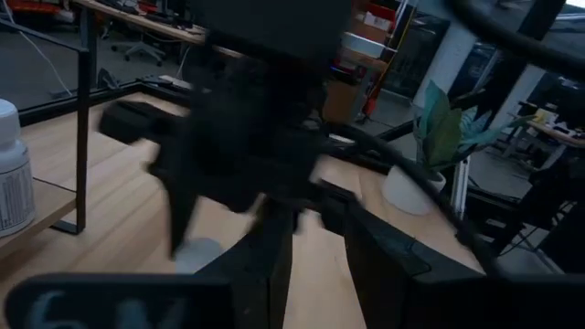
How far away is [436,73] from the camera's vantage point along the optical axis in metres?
4.166

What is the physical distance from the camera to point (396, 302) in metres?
0.065

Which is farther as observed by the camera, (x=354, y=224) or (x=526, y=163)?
(x=526, y=163)

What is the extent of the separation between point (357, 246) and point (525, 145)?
487.1cm

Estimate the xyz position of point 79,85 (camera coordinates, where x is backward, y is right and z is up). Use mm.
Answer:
(-234, -172, 66)

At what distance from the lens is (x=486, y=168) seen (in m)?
3.344

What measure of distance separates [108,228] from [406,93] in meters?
4.637

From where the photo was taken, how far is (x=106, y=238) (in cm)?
29.9

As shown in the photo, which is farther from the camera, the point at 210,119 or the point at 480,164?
the point at 480,164

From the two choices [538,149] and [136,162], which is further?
[538,149]

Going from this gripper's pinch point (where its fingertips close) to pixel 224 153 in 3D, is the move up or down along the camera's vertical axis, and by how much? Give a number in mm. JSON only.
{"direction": "up", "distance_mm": 25}

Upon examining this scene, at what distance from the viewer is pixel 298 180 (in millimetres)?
131

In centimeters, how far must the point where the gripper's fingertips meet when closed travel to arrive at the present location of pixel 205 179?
5.7

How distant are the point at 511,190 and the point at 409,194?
307.3 cm

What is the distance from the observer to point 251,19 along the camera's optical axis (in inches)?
4.01

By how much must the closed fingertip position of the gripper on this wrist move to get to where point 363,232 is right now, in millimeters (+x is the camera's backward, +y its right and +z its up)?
(26, 9, 1)

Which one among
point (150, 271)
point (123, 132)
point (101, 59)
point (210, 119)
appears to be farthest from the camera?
point (101, 59)

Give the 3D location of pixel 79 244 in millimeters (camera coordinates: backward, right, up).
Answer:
(-283, -208, -74)

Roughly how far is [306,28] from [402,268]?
0.265 feet

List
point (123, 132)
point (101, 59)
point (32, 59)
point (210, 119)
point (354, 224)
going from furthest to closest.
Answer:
point (101, 59) → point (32, 59) → point (123, 132) → point (210, 119) → point (354, 224)

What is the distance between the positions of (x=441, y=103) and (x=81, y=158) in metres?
0.485

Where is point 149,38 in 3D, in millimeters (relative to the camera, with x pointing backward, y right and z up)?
(-3648, -1803, 1609)

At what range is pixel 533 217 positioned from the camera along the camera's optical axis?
673 millimetres

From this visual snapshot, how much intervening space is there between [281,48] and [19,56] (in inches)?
146.23

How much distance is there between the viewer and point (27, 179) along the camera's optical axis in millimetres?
220

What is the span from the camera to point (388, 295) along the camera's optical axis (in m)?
0.069

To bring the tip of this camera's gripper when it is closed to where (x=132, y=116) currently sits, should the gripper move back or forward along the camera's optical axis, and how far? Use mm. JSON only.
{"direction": "forward", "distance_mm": 72}
